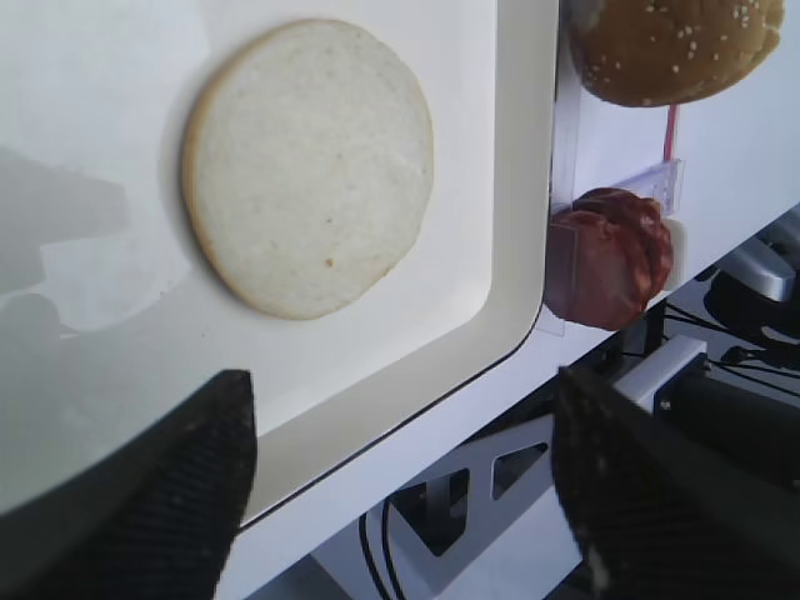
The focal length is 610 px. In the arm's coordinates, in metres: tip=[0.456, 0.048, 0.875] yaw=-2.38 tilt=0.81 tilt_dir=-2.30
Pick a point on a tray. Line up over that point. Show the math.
Tray: pixel (118, 319)
Where the gripper would land: (168, 297)
Gap right in the image ≈ -0.015 m
Gap up in the image ≈ -0.003 m
Image right, in the arm's axes = (cos(yaw), sin(yaw)) = (cos(-2.38), sin(-2.38)) = (-0.724, -0.690)
Image up, in the arm's axes = (-sin(yaw), cos(yaw)) = (0.690, -0.724)
Move = gap right · image right + gap up · image up = -0.015 · (-0.724, -0.690) + (-0.003) · (0.690, -0.724) = (0.009, 0.013) m
Target = tip + move = (0.456, 0.048) + (0.009, 0.013) = (0.465, 0.061) m
Distance to move = √(0.009² + 0.013²) = 0.016 m
Lined up before the move (within 0.02 m)? 0.016 < 0.02, so yes
